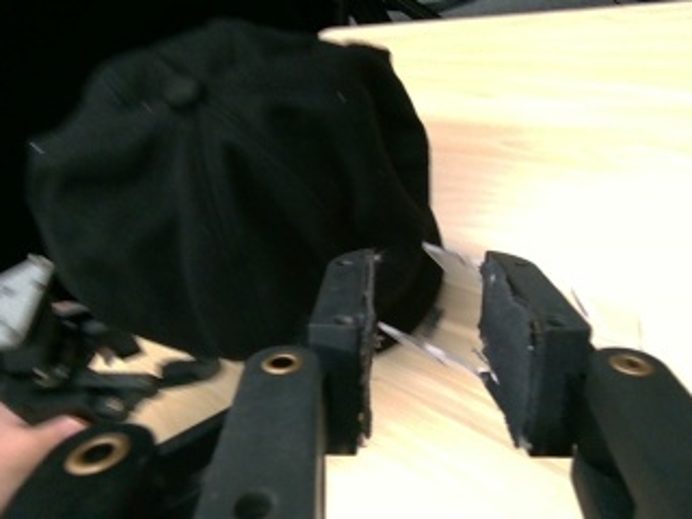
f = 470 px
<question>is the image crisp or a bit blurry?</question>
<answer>a bit blurry</answer>
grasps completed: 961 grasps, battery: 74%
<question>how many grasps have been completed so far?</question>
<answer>961 grasps have been completed.</answer>
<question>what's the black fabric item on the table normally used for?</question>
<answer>wearing on the head</answer>
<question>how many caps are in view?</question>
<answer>one</answer>
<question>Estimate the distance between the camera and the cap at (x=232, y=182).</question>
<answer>197 mm</answer>
